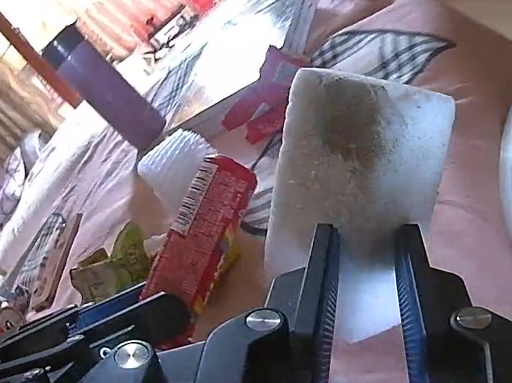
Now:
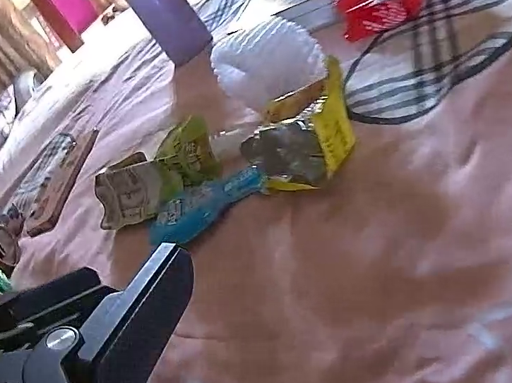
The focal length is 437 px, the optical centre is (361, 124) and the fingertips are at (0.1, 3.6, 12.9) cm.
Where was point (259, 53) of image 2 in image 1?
[169, 169]
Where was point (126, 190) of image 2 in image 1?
[92, 283]
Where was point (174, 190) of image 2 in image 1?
[124, 284]
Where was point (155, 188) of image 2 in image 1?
[111, 282]
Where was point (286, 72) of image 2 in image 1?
[188, 187]
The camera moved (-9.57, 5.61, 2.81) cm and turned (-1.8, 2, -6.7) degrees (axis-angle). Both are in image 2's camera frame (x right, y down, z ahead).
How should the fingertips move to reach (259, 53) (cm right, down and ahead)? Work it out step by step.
In image 1: (169, 169)
Lens distortion: too large to triangulate
Depth: about 27.8 cm
Right of the camera: about -6.7 cm
Down from the camera: about -4.7 cm
From the fingertips = (right, down, depth) - fingertips = (-6.7, -4.7, 27.8) - (0.1, 3.6, 12.9) = (-6.8, -8.3, 14.9) cm
Between the fingers? no
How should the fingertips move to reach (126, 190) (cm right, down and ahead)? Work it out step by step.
In image 1: (92, 283)
Lens distortion: too large to triangulate
Depth: about 29.4 cm
Right of the camera: about -17.8 cm
Down from the camera: about 5.0 cm
From the fingertips = (right, down, depth) - fingertips = (-17.8, 5.0, 29.4) - (0.1, 3.6, 12.9) = (-17.9, 1.4, 16.5) cm
Between the fingers? no
